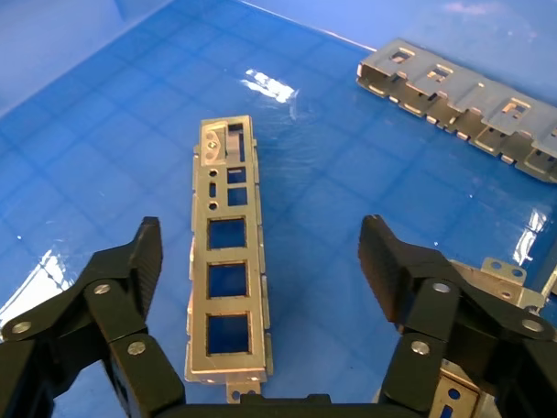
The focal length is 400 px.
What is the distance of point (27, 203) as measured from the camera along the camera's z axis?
0.652 feet

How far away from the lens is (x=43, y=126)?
0.749ft

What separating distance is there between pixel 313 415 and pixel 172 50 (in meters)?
0.25

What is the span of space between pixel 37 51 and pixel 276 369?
0.23 metres

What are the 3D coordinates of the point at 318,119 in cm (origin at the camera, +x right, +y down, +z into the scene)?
(2.1, -4.9, 22.5)

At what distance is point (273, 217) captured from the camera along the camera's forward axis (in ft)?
0.63

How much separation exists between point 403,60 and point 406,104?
28 mm

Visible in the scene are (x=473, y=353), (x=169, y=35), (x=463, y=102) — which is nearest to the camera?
(x=473, y=353)

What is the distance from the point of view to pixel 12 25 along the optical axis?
0.712 feet

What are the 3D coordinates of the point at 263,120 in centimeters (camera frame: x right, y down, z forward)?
(-0.9, -5.0, 22.7)

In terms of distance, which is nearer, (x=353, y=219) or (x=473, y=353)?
(x=473, y=353)

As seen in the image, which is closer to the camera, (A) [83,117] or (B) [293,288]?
(B) [293,288]

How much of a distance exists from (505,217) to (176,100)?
0.18m

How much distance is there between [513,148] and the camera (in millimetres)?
197

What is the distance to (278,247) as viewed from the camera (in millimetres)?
184

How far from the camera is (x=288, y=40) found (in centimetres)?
26.3

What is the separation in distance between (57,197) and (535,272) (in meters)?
0.23

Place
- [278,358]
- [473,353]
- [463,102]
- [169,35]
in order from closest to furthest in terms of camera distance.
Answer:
[473,353] < [278,358] < [463,102] < [169,35]

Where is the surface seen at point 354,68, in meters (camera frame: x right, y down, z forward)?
(0.045, -0.084, 0.246)

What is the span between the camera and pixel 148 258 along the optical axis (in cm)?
13.8

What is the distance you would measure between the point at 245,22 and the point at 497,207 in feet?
0.65

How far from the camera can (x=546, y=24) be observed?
194 mm

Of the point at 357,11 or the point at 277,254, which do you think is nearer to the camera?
the point at 277,254
